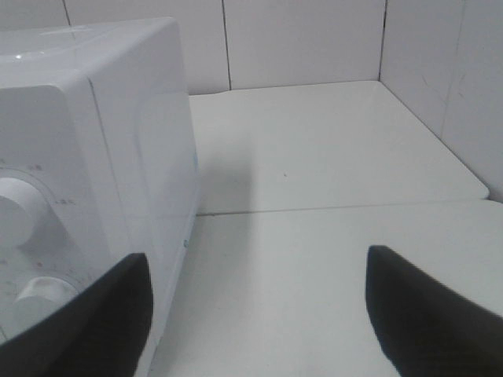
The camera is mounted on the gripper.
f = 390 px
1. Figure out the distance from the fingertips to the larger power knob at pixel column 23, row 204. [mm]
137
